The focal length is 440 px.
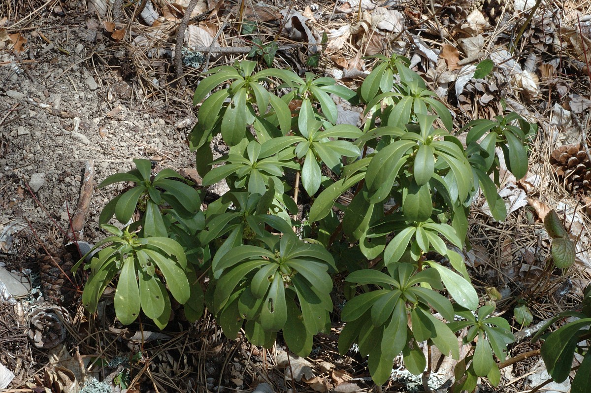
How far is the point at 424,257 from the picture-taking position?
90.4 inches

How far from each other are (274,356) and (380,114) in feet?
4.15

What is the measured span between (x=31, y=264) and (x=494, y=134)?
2208 millimetres

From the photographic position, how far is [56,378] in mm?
1901

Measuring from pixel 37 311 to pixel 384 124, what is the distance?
1761 mm

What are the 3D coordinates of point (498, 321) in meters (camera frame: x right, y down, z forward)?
(0.79, 0.49, 1.72)

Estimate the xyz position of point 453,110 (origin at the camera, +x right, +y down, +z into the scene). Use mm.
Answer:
(1137, -620, 3158)

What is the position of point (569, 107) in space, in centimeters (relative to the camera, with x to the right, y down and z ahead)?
(207, -68, 333)

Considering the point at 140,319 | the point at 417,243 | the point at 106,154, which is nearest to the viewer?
the point at 417,243

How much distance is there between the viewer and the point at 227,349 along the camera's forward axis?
6.95 feet

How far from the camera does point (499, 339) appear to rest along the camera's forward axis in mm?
1664

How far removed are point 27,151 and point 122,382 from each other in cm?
137

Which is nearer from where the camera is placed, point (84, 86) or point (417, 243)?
point (417, 243)

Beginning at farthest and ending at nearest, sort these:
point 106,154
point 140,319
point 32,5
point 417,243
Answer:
1. point 32,5
2. point 106,154
3. point 140,319
4. point 417,243

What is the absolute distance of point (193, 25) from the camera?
3.08 m

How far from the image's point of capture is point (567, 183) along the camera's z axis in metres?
3.12

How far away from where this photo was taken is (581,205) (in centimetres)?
301

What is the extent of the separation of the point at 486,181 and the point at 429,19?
2.24 meters

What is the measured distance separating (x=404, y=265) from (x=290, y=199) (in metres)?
0.54

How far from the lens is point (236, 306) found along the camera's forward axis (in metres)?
1.57

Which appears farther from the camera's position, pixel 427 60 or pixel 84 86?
pixel 427 60

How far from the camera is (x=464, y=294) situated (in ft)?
5.17

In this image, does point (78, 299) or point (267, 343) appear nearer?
point (267, 343)
